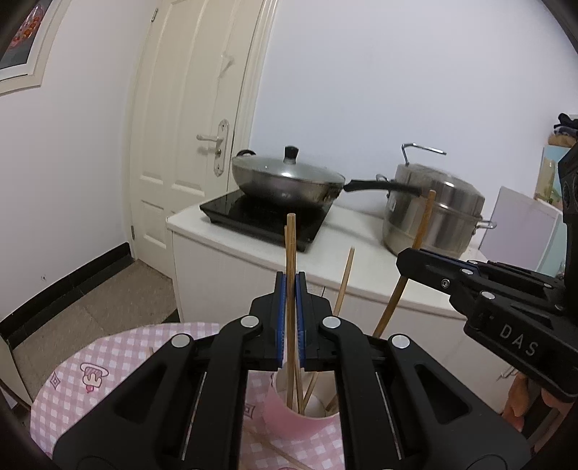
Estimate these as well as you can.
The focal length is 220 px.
Looking through the camera, the surface at 202,201 is about 104.9 cm away.
The surface at 116,297 and the surface at 143,95 are 125.2 cm apart.
Of the surface at 368,175 and the surface at 116,297, the more distant from the viewpoint is the surface at 116,297.
From the look of it, the surface at 266,58 is 73.2 cm from the camera.
Checking the surface at 334,274 against the surface at 143,95, the one with less depth is the surface at 334,274.
The straight-line distance between the surface at 334,274 and the surface at 368,175 is 50.2 cm.
